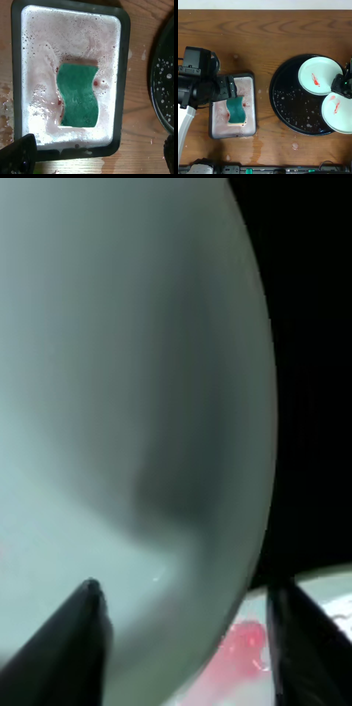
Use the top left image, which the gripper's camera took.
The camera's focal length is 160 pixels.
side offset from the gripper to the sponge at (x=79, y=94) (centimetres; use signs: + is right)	-3.8
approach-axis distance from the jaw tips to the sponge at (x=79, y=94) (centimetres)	17.2
